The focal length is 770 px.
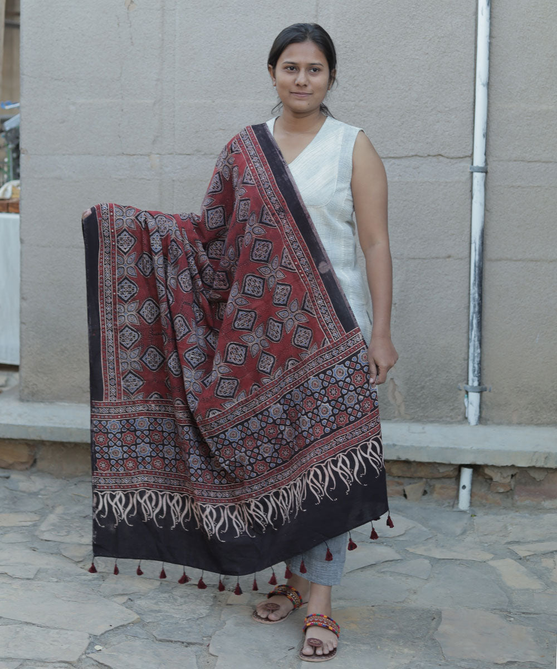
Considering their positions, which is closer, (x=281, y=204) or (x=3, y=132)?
(x=281, y=204)

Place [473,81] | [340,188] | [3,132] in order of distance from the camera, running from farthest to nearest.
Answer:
[3,132] → [473,81] → [340,188]

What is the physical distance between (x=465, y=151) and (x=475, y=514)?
5.53 feet

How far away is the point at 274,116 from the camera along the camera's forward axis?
12.1 feet

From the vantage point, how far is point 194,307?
8.36 feet

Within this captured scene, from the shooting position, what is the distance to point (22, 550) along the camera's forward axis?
308 cm

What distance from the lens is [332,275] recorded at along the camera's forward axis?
2.34m

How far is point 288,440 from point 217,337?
0.42 meters

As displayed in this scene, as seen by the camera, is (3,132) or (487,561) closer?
(487,561)

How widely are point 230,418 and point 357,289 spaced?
1.88ft

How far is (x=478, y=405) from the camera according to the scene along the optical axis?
3.74 metres

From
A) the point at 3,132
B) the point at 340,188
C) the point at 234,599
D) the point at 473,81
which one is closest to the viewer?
the point at 340,188

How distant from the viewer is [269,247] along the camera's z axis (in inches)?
93.3

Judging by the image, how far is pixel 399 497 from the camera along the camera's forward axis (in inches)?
148

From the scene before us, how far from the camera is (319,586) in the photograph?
245cm

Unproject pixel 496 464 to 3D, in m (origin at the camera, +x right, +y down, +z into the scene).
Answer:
(1.00, 0.59, 3.54)

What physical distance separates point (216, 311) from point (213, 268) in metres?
0.14

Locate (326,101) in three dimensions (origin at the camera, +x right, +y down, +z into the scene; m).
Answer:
(0.22, -1.09, 3.63)

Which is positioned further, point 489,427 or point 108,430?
point 489,427

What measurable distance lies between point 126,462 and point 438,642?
45.8 inches

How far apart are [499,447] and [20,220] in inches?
103

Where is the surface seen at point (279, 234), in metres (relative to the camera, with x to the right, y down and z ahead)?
(0.00, -0.30, 2.35)

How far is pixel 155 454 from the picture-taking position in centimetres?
262
